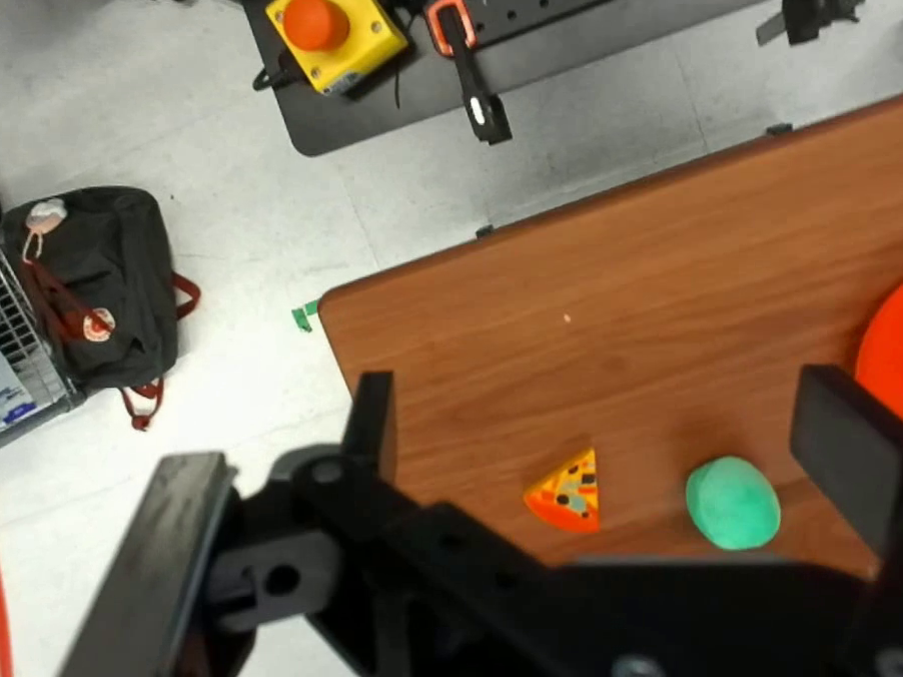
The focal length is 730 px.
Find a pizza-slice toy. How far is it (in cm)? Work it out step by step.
Position in the image: (562, 500)
Endpoints: (524, 493), (597, 490)
Apparent size = sqrt((597 - 524)**2 + (493 - 490)**2) = 73 px
Real size ~ 5.9 cm
Distance = focal length * real size / apparent size = 730 * 5.9 / 73 = 59.0 cm
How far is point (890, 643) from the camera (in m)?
0.072
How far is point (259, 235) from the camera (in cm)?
142.2
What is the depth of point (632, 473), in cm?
60.0
